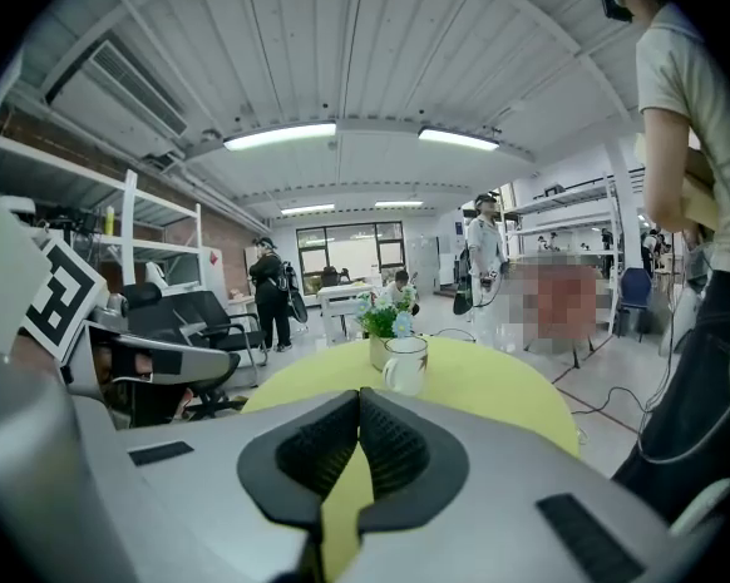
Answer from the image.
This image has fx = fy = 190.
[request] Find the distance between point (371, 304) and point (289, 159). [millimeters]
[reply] 3584 mm
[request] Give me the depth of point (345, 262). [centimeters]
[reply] 539.3 cm
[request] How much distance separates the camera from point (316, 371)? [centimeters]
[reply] 45.3 cm
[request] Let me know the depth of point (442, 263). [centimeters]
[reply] 574.7 cm
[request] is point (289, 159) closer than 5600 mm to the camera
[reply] Yep
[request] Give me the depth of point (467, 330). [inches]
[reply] 106.8 in
